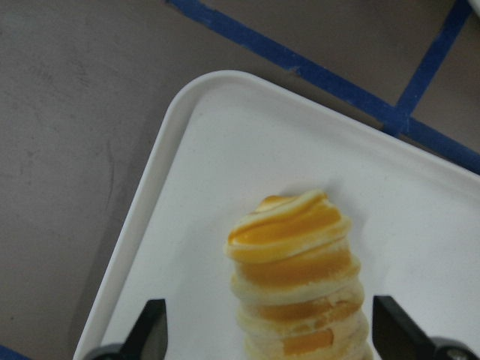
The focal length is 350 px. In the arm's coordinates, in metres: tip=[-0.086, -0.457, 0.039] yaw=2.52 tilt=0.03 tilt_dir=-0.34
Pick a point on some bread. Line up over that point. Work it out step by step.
Bread: at (296, 256)
Where the gripper would land: (266, 302)
Error right in the picture ≈ 0.014 m
Error up in the picture ≈ 0.021 m
Picture right, in the arm's axes = (cos(yaw), sin(yaw)) = (cos(2.52), sin(2.52)) = (-0.813, 0.582)
Picture up, in the arm's axes = (-sin(yaw), cos(yaw)) = (-0.582, -0.813)
Move = error right × picture right + error up × picture up = 0.014 × (-0.813, 0.582) + 0.021 × (-0.582, -0.813) = (-0.024, -0.009) m
Goal = tip + move = (-0.086, -0.457) + (-0.024, -0.009) = (-0.110, -0.466) m
Length of the move = √((-0.024)² + (-0.009)²) = 0.026 m
Already lined up (within 0.02 m)? 0.026 ≥ 0.02, so no
